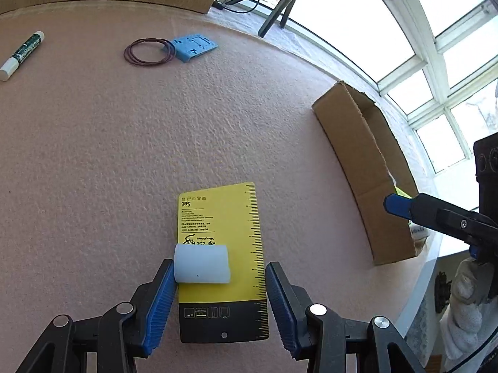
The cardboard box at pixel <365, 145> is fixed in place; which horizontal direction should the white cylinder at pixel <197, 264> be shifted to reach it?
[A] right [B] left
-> [A]
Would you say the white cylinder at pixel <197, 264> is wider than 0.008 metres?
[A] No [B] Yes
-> [B]
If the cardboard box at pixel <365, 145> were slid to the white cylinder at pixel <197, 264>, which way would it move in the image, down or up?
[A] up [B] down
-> [B]
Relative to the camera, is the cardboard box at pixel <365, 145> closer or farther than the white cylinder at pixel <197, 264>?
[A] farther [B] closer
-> [A]
